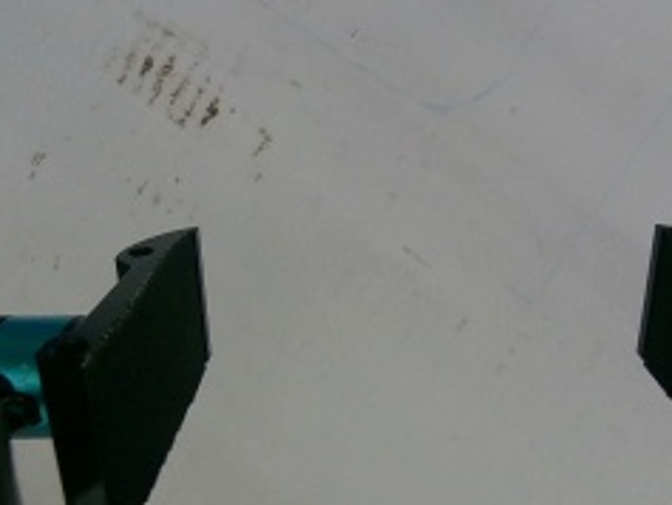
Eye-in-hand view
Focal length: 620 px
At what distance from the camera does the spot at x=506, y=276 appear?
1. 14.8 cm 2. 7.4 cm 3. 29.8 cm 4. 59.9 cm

3

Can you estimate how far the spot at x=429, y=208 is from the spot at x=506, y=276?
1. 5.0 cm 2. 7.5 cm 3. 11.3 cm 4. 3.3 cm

1

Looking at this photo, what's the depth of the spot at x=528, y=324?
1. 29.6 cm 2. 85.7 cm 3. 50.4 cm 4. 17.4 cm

1

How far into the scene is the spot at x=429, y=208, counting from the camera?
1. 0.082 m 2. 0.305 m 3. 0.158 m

2

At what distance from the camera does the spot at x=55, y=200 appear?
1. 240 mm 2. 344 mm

2

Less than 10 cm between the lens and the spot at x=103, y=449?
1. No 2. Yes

2

